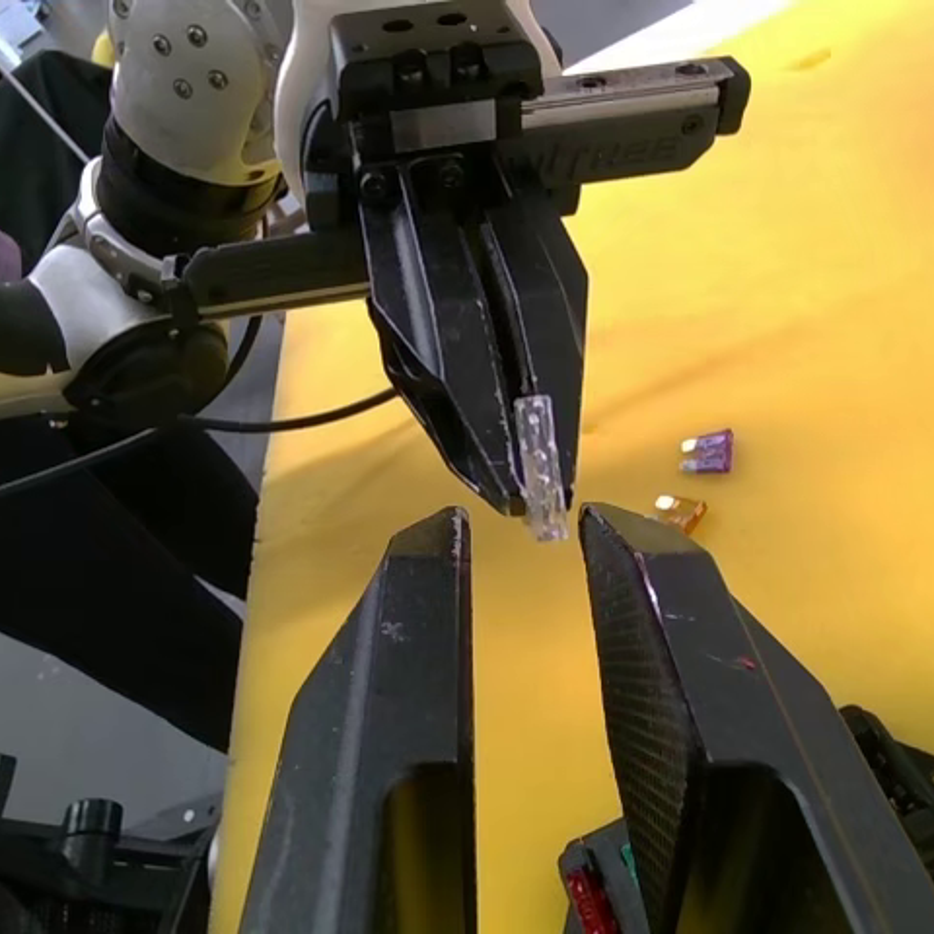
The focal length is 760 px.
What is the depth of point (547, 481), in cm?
9.9
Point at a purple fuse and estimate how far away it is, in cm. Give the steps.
Position in the image: (707, 450)
Edge pixels: (682, 451), (732, 451)
Size in pixels = 732 - 682 = 50 px
Physical size ≈ 1.8 cm
Distance = focal length × physical size / size in pixels = 760 × 1.8 / 50 = 27.4 cm
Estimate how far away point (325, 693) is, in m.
0.065
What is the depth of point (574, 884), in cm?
18.5
